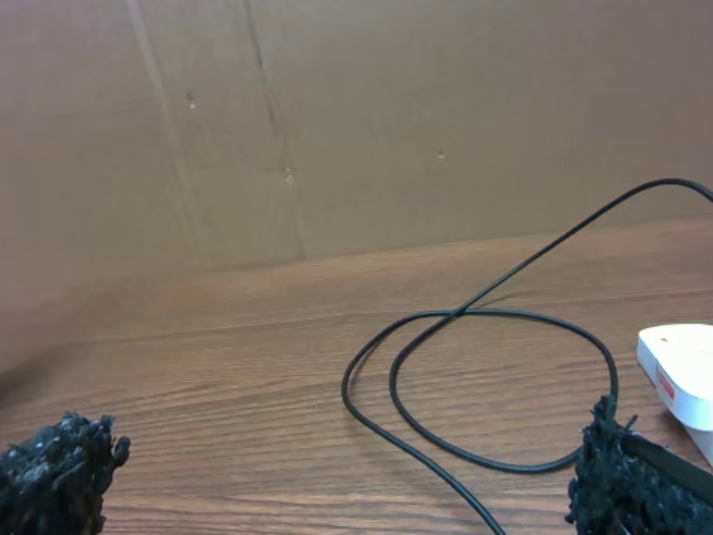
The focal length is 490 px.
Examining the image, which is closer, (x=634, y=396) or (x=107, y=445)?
(x=107, y=445)

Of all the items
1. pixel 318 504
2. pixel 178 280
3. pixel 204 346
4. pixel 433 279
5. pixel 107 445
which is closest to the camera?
pixel 107 445

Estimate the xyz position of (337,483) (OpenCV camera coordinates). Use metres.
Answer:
(-0.012, 0.143, 0.322)

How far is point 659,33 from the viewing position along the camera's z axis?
51.2cm

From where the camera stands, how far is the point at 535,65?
53.8cm

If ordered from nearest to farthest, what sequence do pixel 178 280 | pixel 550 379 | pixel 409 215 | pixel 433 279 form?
pixel 550 379, pixel 433 279, pixel 409 215, pixel 178 280

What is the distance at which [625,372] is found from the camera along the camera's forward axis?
36.8cm

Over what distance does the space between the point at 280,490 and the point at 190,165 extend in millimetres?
448

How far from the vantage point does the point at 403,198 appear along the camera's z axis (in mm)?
618

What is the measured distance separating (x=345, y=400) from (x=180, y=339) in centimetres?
23.6

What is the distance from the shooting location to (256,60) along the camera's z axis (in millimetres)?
568

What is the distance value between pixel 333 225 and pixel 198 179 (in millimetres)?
188

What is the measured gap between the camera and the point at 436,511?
292 millimetres

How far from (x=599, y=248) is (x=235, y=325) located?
16.39 inches

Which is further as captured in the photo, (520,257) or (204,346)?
(520,257)

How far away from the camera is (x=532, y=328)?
438 mm

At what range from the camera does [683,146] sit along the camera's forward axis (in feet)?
1.82

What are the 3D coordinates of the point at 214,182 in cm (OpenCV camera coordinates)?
(-18.6, -11.2, 63.6)

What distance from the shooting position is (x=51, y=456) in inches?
2.93

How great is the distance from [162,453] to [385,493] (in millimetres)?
181

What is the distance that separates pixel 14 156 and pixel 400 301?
0.56m

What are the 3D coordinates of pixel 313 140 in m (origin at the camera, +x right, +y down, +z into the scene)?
(-0.053, -0.157, 0.600)

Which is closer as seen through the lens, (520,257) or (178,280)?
(520,257)
